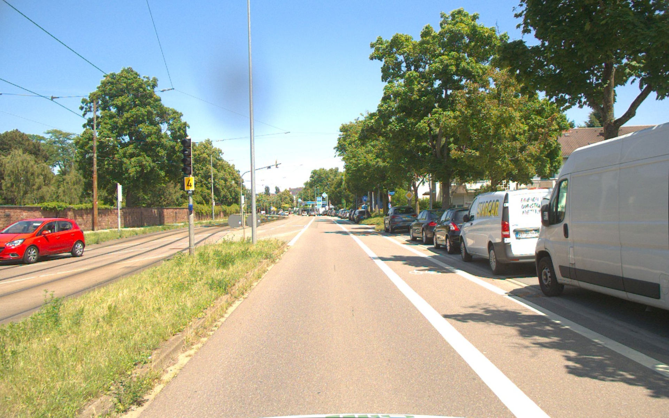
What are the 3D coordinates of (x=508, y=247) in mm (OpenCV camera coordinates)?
(3711, 885, 12400)

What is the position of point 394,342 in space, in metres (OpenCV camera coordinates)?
(0.63, 1.50, 6.45)

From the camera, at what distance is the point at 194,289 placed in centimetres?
917

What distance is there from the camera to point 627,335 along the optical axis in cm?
680

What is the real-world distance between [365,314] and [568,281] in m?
3.63

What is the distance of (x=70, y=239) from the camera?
2119 centimetres

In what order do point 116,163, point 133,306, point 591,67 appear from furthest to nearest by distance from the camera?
point 116,163 → point 591,67 → point 133,306

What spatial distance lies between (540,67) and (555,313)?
27.2 ft

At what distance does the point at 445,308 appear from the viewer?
8.66 metres

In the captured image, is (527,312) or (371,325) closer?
(371,325)

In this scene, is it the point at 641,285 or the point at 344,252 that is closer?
the point at 641,285

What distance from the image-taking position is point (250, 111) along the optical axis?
66.9 ft

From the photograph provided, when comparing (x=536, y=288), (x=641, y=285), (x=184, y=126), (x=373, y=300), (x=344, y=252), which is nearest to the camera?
(x=641, y=285)

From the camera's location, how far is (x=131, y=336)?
578 cm

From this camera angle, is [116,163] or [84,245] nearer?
[84,245]

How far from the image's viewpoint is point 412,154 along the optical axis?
35.9 metres

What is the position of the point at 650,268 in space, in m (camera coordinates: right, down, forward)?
(3.78, 0.73, 6.86)

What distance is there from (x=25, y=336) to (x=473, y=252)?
38.8ft

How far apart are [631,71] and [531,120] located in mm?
17750

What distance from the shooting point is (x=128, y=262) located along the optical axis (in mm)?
18346

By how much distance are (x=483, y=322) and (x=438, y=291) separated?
2.88 metres

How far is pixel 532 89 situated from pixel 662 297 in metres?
8.48

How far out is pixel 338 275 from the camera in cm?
1290
